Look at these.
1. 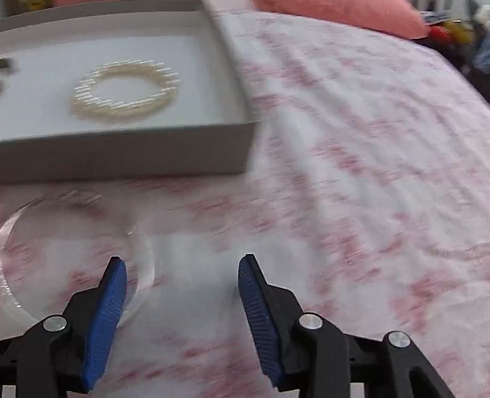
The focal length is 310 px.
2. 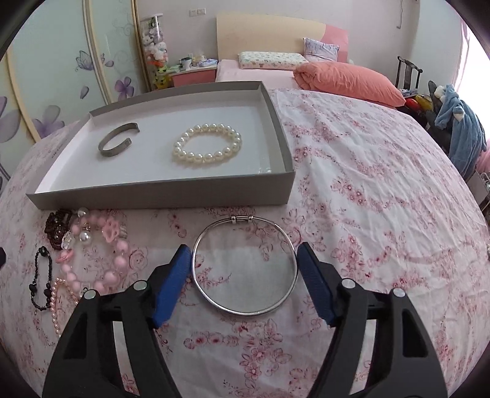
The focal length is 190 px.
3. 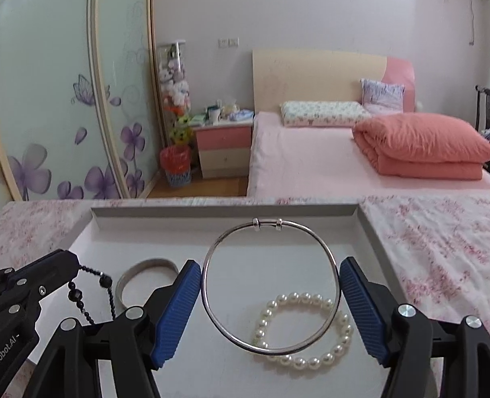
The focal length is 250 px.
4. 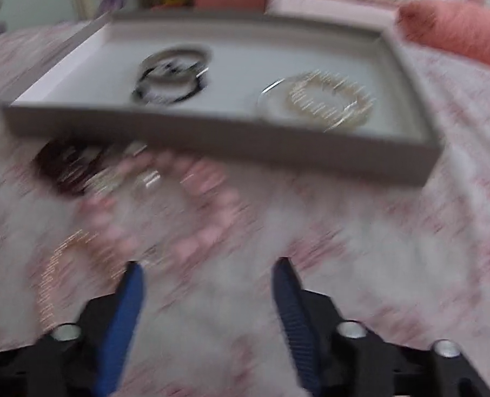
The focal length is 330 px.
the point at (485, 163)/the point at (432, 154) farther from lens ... the point at (485, 163)
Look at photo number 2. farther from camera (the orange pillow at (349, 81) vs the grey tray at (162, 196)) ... the orange pillow
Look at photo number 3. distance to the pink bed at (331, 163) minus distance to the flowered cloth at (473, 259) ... 95 cm
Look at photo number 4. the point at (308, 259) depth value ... 16 cm
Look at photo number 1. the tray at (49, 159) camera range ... 12 cm
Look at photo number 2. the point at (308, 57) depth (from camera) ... 144 cm
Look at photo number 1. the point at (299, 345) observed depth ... 8 cm
